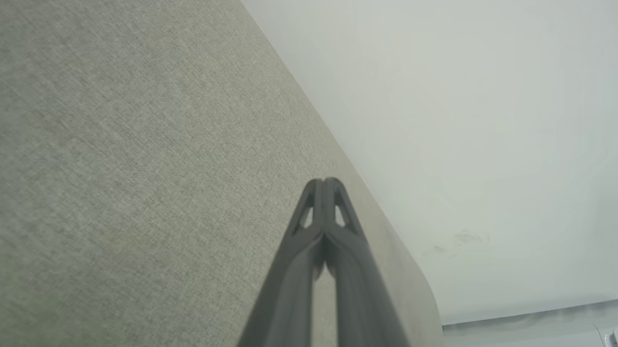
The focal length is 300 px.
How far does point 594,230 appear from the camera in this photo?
30.84 inches

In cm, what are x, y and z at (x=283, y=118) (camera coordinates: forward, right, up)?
(35.0, -2.9, 6.5)

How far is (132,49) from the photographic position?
0.692ft

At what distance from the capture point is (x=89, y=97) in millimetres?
175

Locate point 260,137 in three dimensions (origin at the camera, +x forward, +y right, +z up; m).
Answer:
(0.299, -0.047, 0.036)

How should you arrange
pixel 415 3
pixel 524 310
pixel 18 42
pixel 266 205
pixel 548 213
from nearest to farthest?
pixel 18 42 → pixel 266 205 → pixel 415 3 → pixel 548 213 → pixel 524 310

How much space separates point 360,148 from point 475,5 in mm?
369

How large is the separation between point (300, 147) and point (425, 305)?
1.385 ft

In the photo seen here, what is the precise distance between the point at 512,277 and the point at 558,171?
461 mm

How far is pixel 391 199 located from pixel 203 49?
2.143 ft

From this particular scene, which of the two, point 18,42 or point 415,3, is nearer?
point 18,42

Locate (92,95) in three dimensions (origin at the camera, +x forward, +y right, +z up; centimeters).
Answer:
(17.7, -12.2, 4.4)

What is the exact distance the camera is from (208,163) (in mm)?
232

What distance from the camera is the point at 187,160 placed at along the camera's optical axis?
0.714 feet

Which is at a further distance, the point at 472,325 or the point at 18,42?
the point at 472,325

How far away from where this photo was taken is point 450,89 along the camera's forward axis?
1.960 ft

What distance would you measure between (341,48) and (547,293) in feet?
3.683

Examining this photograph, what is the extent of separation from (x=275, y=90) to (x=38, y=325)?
11.47 inches

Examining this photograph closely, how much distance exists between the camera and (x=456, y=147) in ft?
2.233

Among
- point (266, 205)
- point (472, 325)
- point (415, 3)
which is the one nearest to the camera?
point (266, 205)

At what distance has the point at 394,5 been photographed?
520 mm

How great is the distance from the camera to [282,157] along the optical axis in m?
0.318

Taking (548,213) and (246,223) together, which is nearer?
(246,223)
